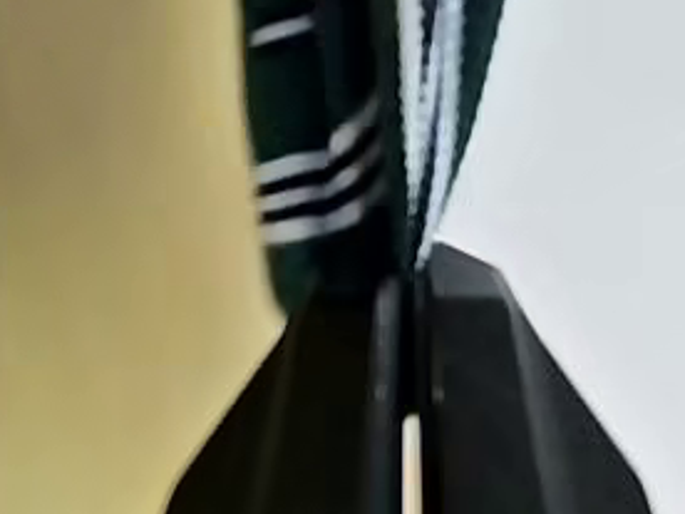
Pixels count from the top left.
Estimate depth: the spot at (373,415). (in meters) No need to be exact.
Roughly 0.07 meters.
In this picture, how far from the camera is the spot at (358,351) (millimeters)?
Looks like 70 millimeters.
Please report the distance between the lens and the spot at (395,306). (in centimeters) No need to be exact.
8 centimeters, roughly.
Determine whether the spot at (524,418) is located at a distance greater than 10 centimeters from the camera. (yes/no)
No.
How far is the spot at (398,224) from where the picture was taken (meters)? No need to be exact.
About 0.08 meters.
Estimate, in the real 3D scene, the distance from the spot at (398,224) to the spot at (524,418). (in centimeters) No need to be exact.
Looks like 3 centimeters.
